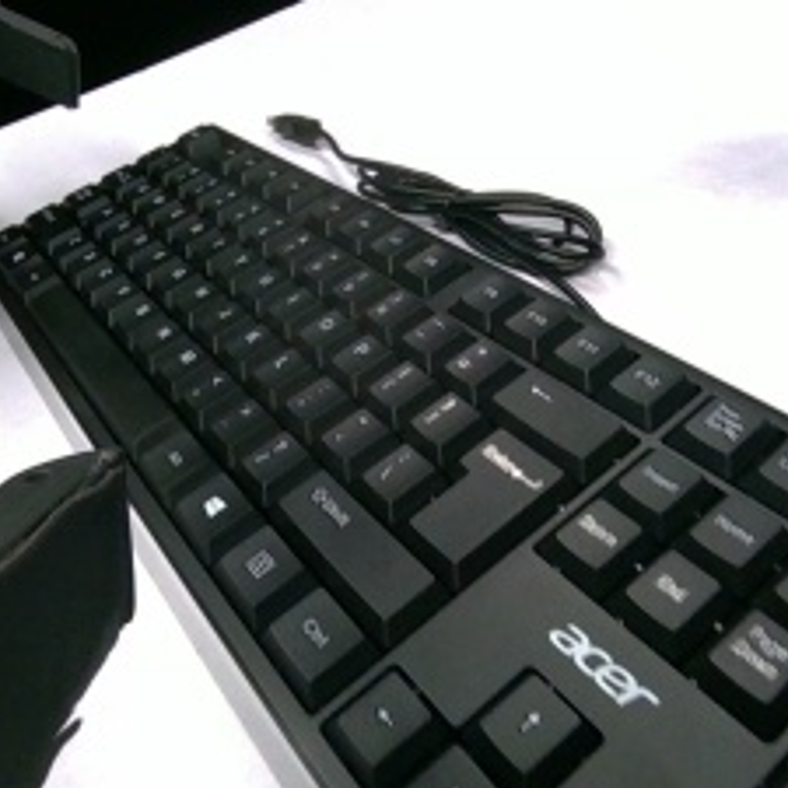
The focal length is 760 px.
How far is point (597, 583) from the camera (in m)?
0.15
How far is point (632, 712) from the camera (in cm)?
13.6
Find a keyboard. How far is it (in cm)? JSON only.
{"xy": [488, 520], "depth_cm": 16.7}
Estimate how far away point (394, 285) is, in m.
0.24
